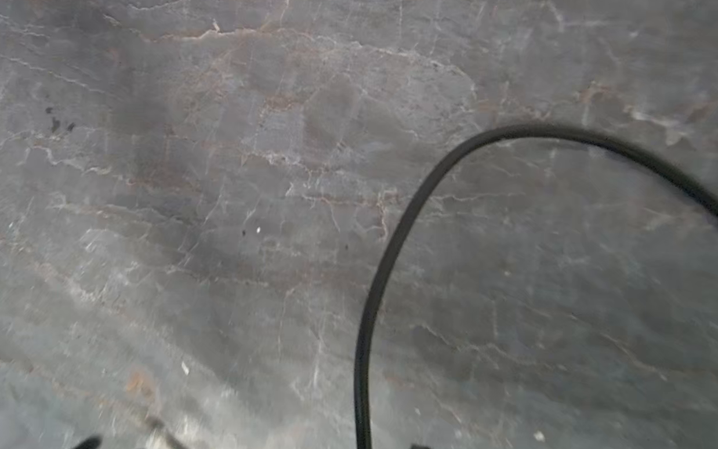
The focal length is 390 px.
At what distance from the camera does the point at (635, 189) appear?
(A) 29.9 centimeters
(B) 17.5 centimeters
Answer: B
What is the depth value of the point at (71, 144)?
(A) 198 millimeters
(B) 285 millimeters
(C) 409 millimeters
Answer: A
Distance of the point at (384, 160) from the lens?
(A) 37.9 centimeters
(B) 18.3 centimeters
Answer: B
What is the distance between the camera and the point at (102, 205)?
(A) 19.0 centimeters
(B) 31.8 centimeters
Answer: A
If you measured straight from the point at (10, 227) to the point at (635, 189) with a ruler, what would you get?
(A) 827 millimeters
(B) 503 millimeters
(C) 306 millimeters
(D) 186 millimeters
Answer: C
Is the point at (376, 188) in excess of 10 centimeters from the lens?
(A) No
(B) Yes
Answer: B
